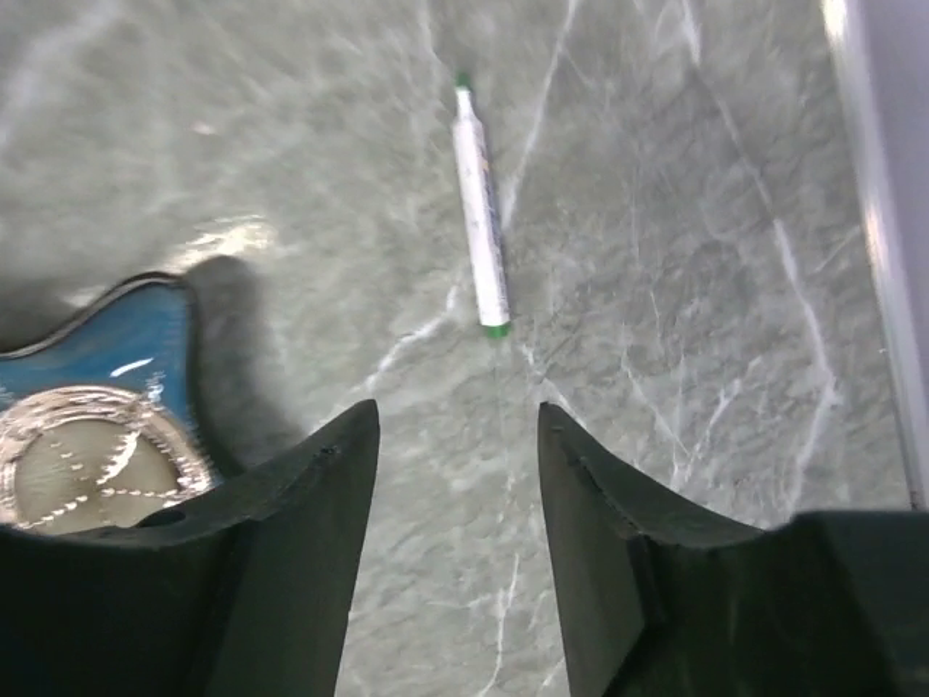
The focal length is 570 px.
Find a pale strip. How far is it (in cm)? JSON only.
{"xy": [893, 218], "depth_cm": 27.1}
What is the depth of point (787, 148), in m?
0.257
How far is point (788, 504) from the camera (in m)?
0.302
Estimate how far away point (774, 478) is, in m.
0.298
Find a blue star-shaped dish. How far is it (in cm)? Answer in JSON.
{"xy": [131, 341], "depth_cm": 22.8}
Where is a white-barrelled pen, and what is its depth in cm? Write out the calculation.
Location: (481, 206)
Endpoints: (460, 74), (499, 334)
Span in the image = √((499 − 460)² + (334 − 74)²) = 263 px
Actual span ≈ 11.2 cm
Distance = focal length × actual span ÷ span in the image = 570 × 11.2 ÷ 263 = 24.3 cm
